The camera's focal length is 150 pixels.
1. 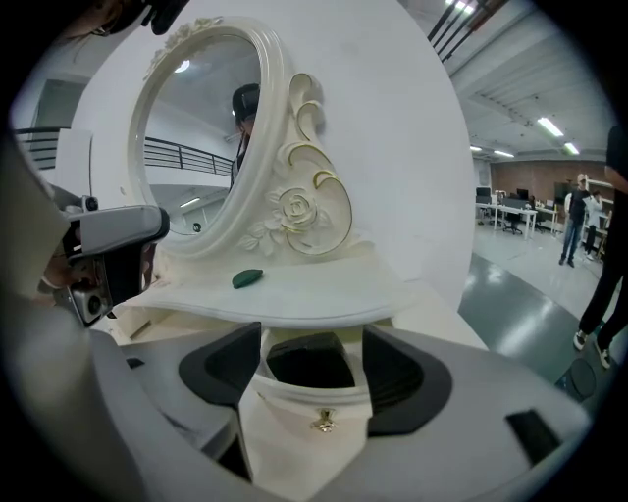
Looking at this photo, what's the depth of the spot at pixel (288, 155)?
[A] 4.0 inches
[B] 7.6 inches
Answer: [B] 7.6 inches
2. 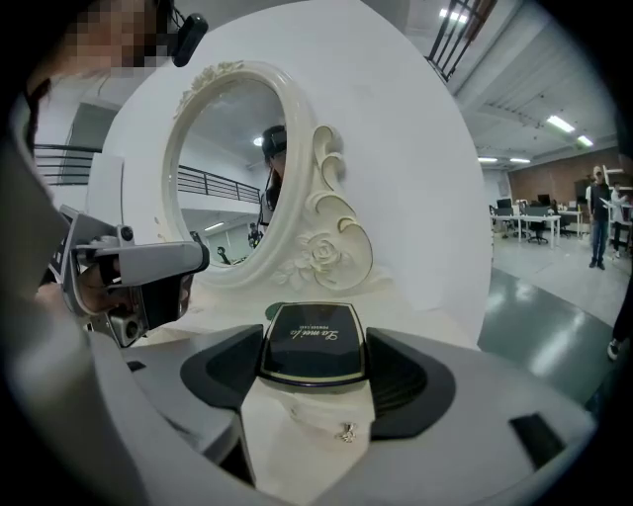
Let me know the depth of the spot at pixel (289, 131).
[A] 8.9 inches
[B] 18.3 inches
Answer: [A] 8.9 inches
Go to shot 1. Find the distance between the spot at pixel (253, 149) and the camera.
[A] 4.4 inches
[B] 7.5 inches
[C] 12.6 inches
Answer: [B] 7.5 inches
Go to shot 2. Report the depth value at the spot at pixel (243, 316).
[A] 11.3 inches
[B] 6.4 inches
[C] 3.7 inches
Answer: [A] 11.3 inches
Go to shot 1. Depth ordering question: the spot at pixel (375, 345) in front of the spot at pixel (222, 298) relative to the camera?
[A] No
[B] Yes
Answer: [B] Yes
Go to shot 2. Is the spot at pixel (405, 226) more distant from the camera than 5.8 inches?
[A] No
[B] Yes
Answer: [B] Yes
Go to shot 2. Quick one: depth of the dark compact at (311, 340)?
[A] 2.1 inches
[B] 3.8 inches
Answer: [B] 3.8 inches
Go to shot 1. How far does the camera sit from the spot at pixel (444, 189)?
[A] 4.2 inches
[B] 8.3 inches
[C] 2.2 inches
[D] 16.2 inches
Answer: [B] 8.3 inches
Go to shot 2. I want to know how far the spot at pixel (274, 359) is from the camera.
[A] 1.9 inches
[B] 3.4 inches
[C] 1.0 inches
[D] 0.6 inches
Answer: [B] 3.4 inches
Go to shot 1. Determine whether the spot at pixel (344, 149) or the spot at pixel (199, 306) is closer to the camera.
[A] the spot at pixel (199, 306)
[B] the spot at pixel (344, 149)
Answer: [A] the spot at pixel (199, 306)
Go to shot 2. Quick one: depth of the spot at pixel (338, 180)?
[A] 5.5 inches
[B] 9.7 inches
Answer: [B] 9.7 inches
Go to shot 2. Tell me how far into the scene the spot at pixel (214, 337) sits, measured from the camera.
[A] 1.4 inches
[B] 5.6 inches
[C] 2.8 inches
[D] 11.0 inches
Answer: [C] 2.8 inches
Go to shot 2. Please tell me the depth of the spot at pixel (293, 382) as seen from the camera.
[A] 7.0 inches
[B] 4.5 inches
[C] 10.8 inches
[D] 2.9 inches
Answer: [D] 2.9 inches
